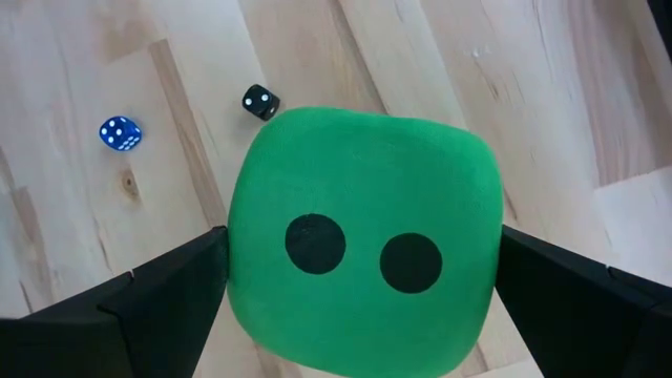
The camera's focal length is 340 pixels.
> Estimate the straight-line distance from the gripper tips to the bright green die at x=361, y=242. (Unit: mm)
approximately 22 mm
